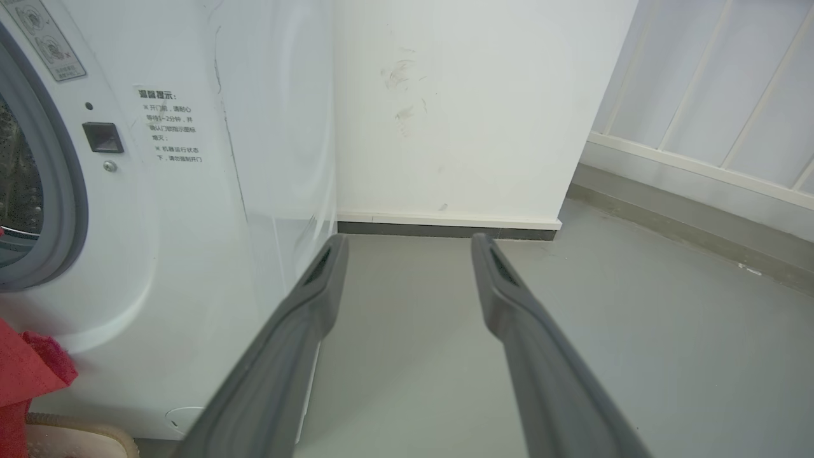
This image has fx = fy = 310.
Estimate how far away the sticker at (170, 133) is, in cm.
19.6
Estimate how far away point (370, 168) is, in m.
0.890
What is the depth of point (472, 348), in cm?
66.8
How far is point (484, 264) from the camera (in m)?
0.099
